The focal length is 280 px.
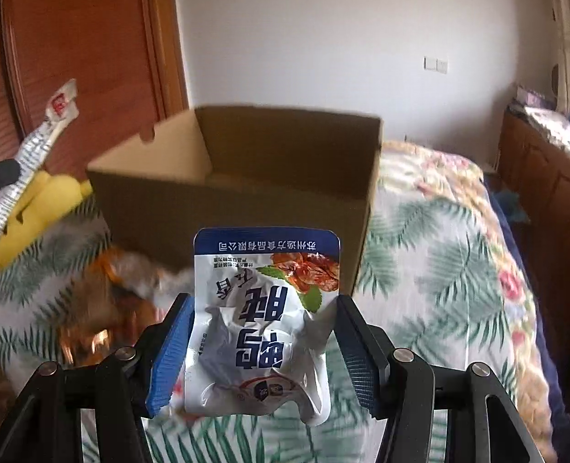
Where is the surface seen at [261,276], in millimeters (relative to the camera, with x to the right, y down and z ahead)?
(-10, 18, 114)

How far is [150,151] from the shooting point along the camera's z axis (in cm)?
35.2

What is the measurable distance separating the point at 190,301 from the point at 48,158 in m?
0.99

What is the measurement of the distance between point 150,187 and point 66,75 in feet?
3.00

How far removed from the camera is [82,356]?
19.5 cm

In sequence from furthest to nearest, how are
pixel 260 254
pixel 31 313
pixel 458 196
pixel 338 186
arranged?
pixel 458 196 > pixel 338 186 > pixel 31 313 > pixel 260 254

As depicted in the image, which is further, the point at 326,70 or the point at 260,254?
the point at 326,70

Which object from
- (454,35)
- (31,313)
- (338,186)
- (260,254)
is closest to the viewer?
(260,254)

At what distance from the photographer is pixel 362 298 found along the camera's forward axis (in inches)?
10.64

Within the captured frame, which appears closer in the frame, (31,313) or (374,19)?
(31,313)

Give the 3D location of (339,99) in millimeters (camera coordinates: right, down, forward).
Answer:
(408, -949, 1850)

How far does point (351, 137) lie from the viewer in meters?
0.37

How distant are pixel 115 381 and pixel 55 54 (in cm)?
109.0

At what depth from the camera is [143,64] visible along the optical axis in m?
0.99

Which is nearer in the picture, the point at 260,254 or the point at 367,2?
the point at 260,254

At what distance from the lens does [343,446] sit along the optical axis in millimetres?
159

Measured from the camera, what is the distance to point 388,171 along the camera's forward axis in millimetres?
1054

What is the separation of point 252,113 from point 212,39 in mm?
1972

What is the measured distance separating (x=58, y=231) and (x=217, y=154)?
12.43 inches

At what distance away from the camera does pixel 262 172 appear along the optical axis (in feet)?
1.50

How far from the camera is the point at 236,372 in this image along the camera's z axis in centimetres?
9.3

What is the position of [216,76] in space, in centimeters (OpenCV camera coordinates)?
(-53.3, -125.1, 198.0)

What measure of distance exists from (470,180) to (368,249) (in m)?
0.97
